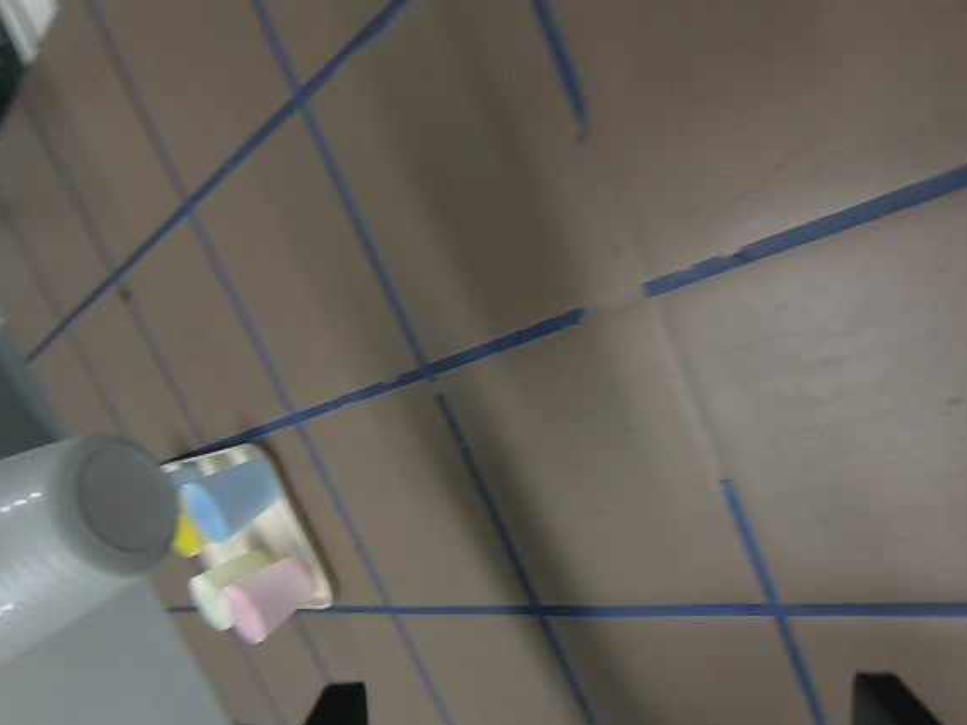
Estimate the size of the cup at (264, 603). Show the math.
Actual size ≈ 9.9 cm
Opposite edges: (234, 618), (313, 579)
Size in pixels = √((313 - 234)² + (618 - 579)²) = 88 px
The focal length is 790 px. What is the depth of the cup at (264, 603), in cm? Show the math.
Distance = focal length × actual size / size in pixels = 790 × 9.9 / 88 = 88.9 cm
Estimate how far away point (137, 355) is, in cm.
102.0
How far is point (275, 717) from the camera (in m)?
1.263
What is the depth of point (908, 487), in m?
0.451
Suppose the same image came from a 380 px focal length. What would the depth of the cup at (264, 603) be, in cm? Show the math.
Distance = focal length × actual size / size in pixels = 380 × 9.9 / 88 = 42.8 cm
